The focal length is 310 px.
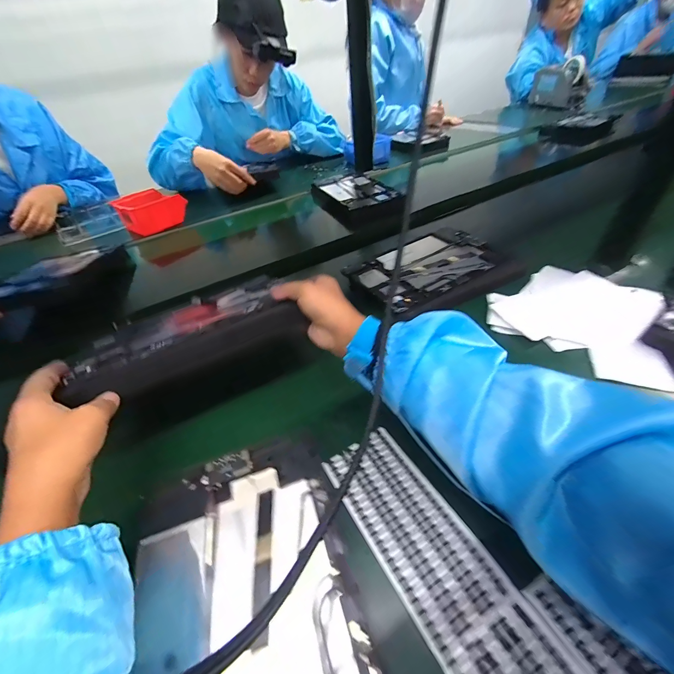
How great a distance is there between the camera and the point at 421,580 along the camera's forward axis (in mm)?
227

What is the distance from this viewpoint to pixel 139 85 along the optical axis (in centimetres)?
159.1

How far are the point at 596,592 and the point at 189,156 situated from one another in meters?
0.973

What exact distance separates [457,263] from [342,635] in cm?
46.8

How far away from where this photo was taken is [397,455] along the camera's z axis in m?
0.297

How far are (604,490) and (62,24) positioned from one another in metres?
2.305

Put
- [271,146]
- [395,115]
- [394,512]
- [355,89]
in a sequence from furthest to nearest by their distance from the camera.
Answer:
[395,115] → [271,146] → [355,89] → [394,512]

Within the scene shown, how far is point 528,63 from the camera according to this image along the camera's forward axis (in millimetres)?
1399

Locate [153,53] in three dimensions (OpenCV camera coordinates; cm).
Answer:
(-87.5, -135.0, 149.2)

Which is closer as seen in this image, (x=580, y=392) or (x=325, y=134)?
(x=580, y=392)

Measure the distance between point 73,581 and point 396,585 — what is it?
197mm

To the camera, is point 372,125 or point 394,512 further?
point 372,125

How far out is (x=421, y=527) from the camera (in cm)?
25.1

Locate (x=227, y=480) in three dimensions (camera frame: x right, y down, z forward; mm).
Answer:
(-94, 123, 268)

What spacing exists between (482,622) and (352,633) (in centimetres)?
8.9

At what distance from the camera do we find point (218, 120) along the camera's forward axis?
0.952 metres

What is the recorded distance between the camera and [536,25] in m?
1.397

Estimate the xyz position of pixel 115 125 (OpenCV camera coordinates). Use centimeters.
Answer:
(-119.5, -113.9, 169.1)

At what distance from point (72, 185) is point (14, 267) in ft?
0.943

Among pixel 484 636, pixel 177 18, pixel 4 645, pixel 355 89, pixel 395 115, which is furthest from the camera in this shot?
pixel 177 18

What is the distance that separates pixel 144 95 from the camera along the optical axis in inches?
63.93

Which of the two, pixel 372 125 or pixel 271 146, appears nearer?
pixel 372 125

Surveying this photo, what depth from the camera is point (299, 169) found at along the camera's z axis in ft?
3.368
